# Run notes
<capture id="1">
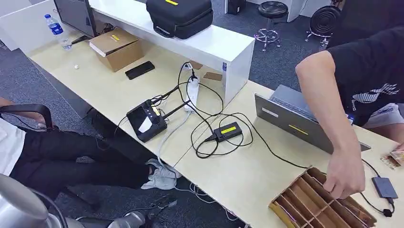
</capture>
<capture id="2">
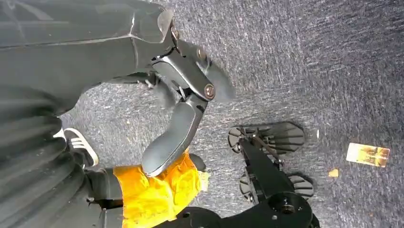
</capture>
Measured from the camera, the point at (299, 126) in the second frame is 59.0 cm away.
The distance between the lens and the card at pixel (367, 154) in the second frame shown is 53.1 cm.
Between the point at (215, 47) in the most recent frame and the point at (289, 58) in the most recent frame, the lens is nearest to the point at (289, 58) in the most recent frame.
